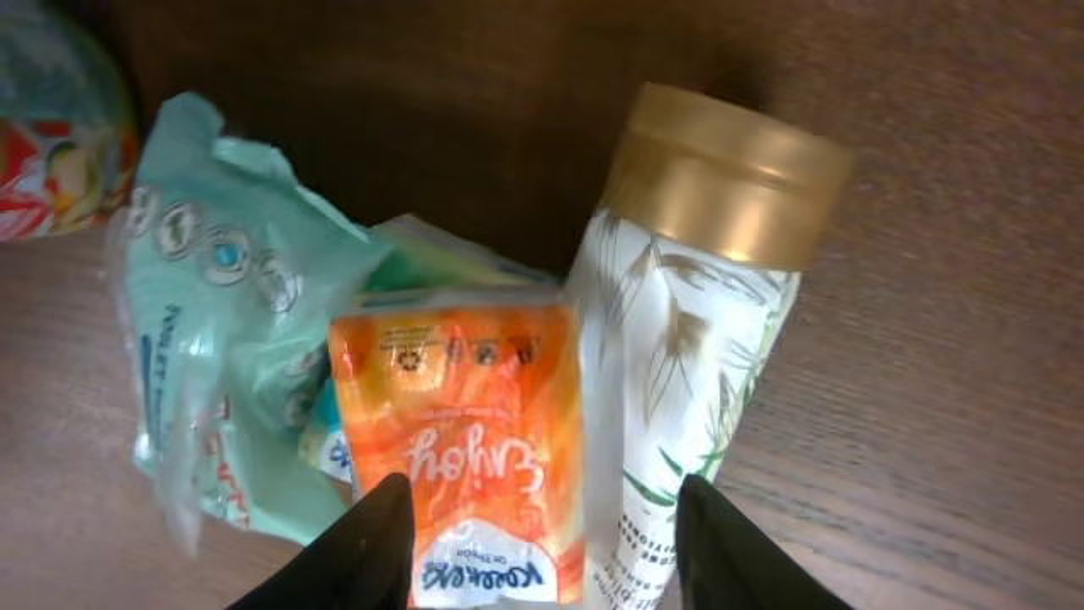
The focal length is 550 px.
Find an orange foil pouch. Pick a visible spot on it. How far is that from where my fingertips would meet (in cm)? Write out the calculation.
Where the fingertips would meet: pixel (536, 505), depth ≈ 9.5 cm
Orange foil pouch: pixel (453, 358), depth ≈ 11.3 cm
Forward = object depth - fingertip depth = 11.3 - 9.5 = 1.8 cm
Right of the fingertips ≈ -1.7 cm
Down from the fingertips ≈ -2.4 cm
Total distance = sqrt(forward^2 + right^2 + down^2) = sqrt(1.8^2 + (-1.7)^2 + (-2.4)^2) = 3.4 cm
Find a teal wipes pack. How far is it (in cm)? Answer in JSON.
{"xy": [243, 260], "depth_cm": 12.3}
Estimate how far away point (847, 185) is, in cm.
14.7
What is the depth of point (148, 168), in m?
0.134
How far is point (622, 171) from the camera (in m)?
0.118
